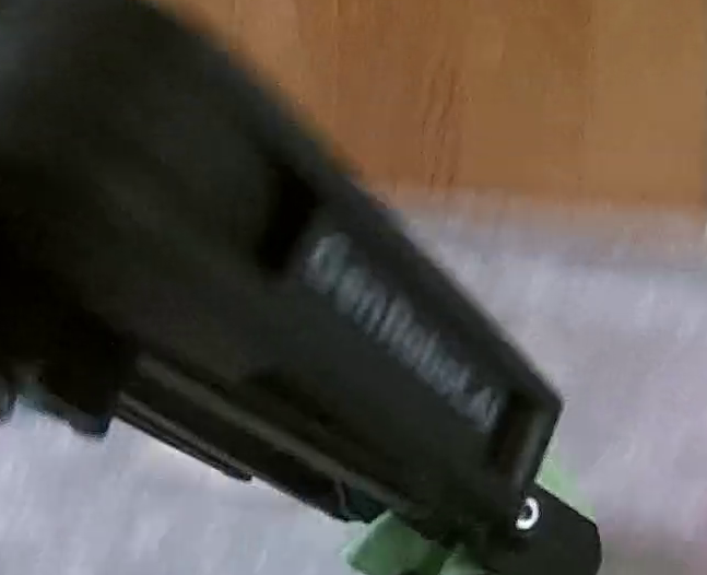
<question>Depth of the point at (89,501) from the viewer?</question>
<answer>246 mm.</answer>
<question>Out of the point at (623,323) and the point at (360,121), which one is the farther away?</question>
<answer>The point at (360,121).</answer>
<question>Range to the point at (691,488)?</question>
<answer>238 mm.</answer>
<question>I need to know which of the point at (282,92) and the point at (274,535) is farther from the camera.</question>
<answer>The point at (282,92).</answer>
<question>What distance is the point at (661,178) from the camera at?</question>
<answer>530 mm.</answer>
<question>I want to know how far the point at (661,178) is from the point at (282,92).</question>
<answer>281 mm.</answer>
